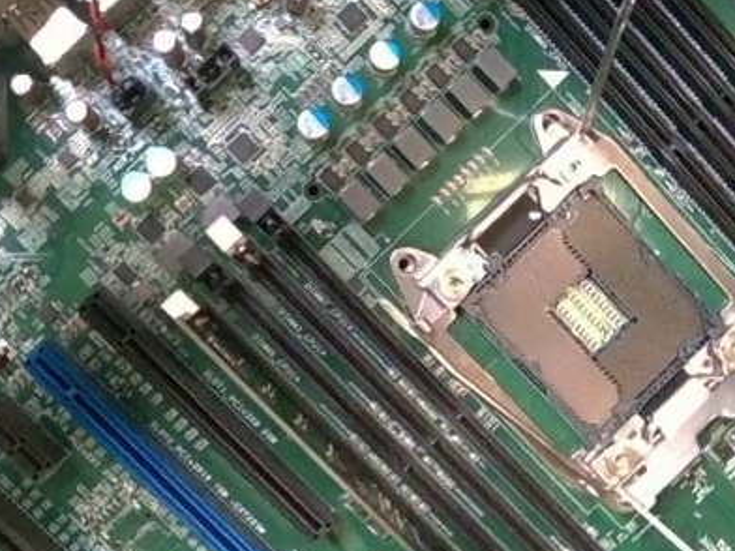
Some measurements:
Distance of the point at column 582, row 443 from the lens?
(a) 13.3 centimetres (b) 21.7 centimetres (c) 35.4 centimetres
b

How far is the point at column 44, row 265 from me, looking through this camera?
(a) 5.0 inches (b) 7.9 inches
b

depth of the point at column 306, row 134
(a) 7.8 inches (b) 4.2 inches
a

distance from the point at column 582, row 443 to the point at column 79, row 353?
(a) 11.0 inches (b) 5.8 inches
b

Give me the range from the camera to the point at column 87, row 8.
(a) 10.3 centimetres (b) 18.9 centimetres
b

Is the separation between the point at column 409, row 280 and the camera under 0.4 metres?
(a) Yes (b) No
a

